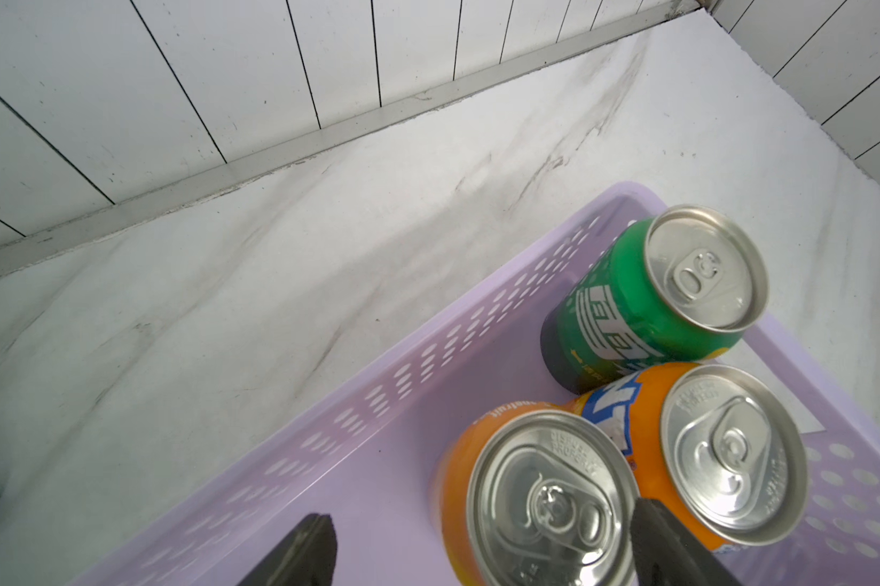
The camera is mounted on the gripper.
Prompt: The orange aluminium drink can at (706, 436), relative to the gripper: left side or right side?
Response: Right

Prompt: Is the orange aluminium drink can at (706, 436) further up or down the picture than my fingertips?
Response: Up

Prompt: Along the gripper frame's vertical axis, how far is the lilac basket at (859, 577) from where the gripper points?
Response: 12.3 centimetres down

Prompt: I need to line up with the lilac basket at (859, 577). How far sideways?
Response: 22.2 centimetres right

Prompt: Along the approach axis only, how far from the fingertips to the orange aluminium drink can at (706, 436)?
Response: 2.7 centimetres

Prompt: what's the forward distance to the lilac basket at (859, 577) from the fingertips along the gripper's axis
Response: 5.6 centimetres

